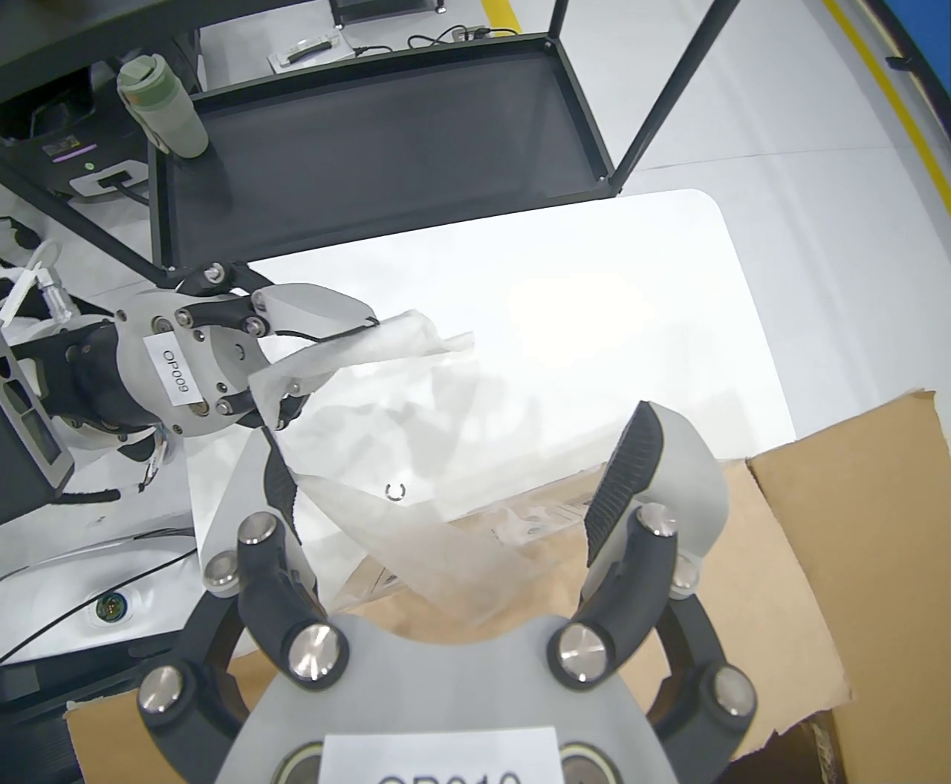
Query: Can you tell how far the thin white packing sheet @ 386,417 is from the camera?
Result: Approximately 342 millimeters.
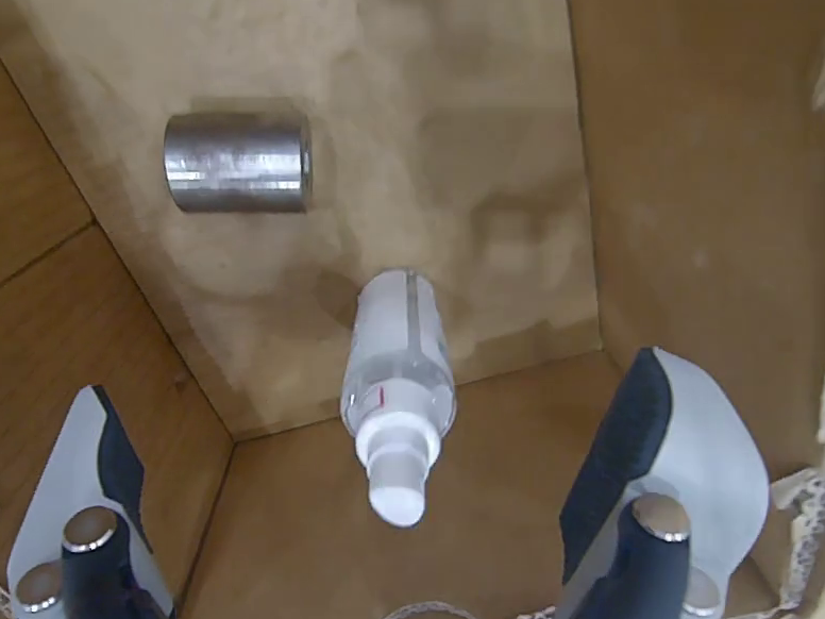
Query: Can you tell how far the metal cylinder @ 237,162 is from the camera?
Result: Approximately 191 millimeters.
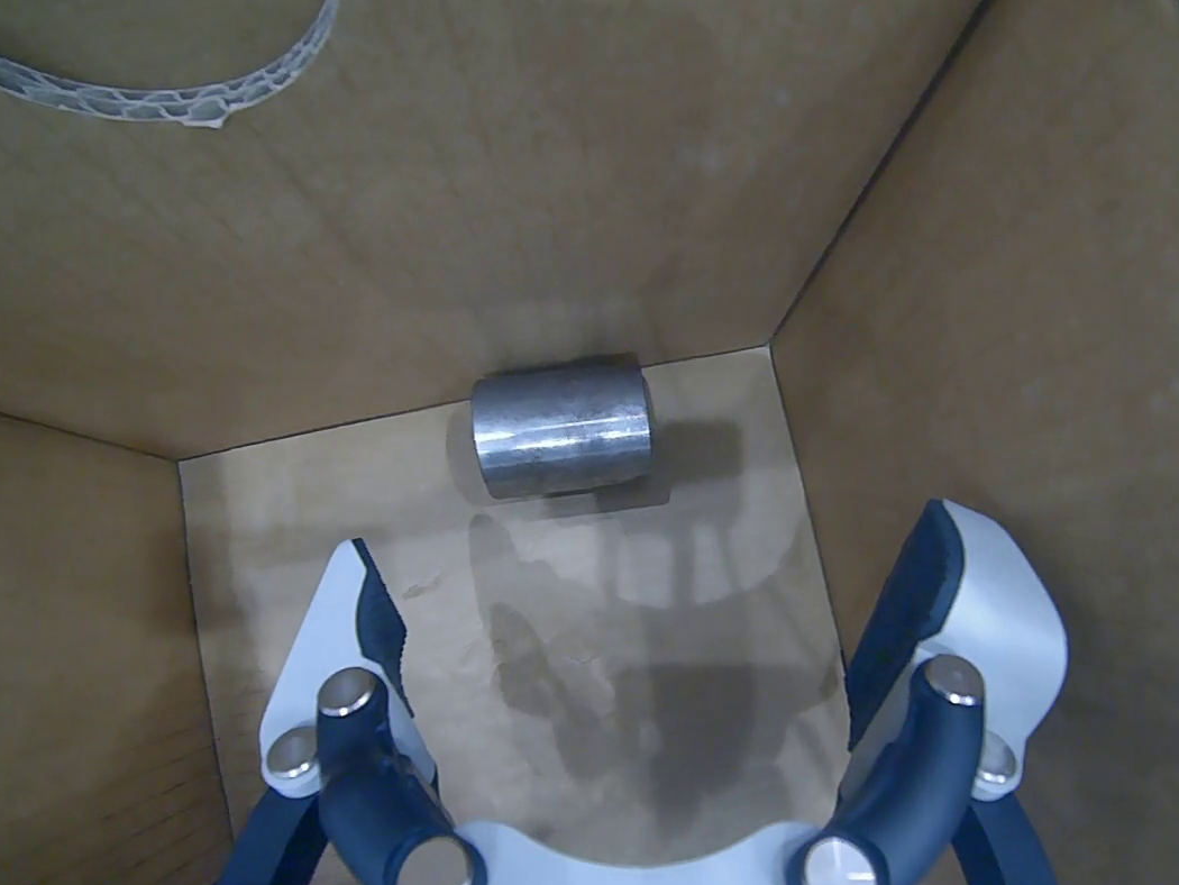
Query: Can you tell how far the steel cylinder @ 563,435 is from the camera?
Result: Approximately 157 millimeters.
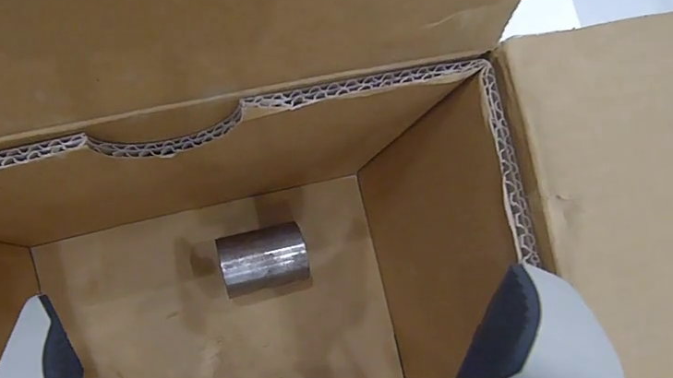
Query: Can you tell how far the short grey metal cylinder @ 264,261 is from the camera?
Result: Approximately 262 millimeters.
